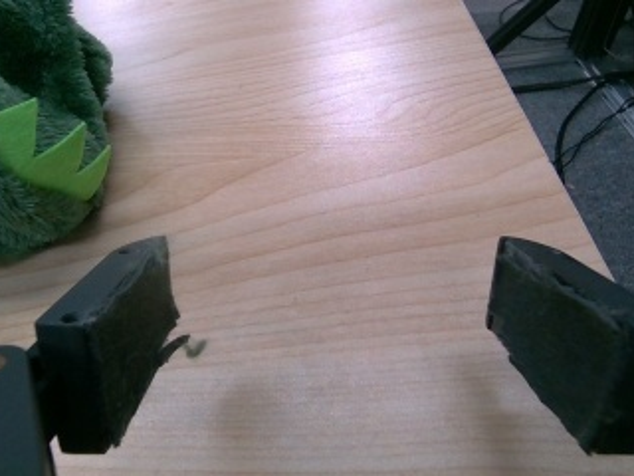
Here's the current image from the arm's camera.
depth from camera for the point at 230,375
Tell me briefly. Maybe 12.0 cm.
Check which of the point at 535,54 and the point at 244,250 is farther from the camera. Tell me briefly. The point at 535,54.
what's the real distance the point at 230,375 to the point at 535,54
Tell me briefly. Best guess: 146.9 cm.
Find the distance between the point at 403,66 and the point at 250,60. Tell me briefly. Roughly 7.7 cm.
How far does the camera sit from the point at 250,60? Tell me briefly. Approximately 21.8 cm.
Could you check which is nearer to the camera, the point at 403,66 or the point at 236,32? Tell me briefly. The point at 403,66.
